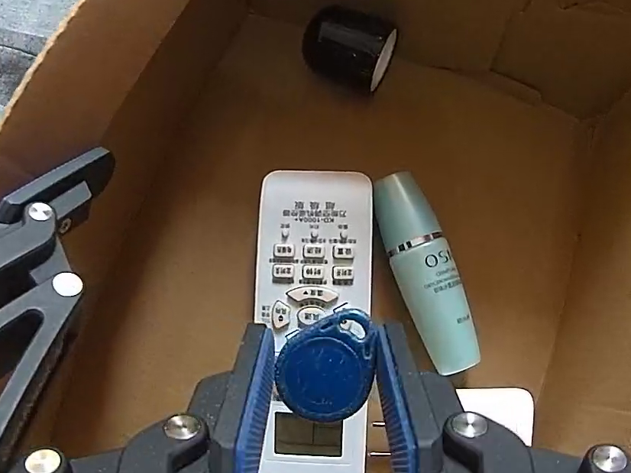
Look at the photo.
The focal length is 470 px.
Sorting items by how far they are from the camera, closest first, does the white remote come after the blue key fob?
yes
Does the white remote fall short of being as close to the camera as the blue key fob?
yes
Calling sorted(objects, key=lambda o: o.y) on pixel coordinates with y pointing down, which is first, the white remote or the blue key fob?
the white remote
